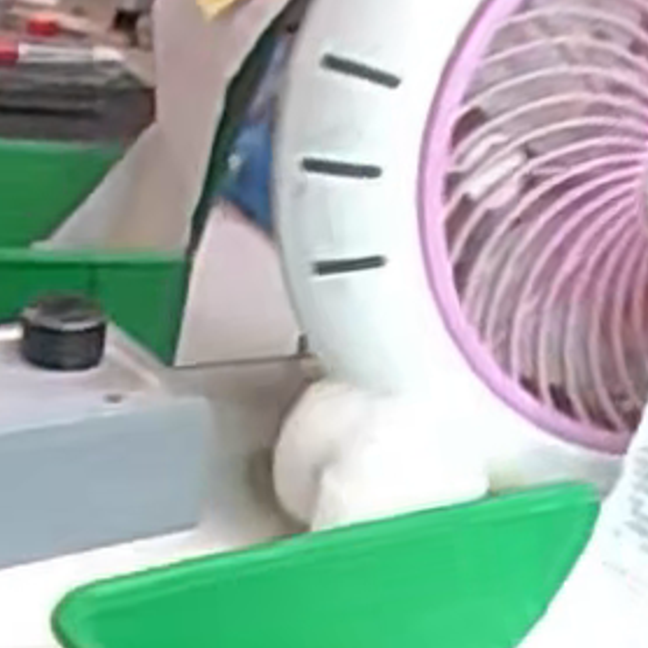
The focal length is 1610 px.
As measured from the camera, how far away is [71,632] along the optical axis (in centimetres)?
35.5

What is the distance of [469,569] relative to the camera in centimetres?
43.3

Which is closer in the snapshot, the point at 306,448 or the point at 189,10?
the point at 306,448

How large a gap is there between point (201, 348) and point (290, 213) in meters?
0.174

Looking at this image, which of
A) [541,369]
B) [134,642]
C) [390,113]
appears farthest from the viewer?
[541,369]

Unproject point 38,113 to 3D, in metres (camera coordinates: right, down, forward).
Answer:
(-0.177, -0.130, 0.985)

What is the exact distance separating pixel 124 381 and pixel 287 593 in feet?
0.501

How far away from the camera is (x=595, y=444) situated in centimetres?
53.5

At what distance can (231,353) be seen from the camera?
679 mm

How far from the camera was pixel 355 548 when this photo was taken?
0.414 m

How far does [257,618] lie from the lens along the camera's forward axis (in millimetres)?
403

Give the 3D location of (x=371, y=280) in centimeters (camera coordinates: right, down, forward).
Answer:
(1.5, -1.4, 51.2)

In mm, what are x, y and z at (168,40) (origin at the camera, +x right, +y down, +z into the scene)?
(-68, -124, 698)

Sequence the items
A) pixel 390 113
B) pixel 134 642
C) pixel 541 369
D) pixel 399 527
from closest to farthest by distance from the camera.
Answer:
pixel 134 642 < pixel 399 527 < pixel 390 113 < pixel 541 369

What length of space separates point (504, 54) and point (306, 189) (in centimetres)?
7.5

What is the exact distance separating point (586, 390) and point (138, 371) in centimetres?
15.7

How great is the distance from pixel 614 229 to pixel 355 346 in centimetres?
9.3

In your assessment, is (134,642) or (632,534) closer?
(134,642)

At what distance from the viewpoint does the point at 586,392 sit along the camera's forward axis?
57.1 cm

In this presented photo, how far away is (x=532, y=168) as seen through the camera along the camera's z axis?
0.514m

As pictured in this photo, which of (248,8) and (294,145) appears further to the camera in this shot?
(248,8)

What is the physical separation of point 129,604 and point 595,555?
149 millimetres

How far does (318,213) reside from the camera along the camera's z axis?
1.663ft
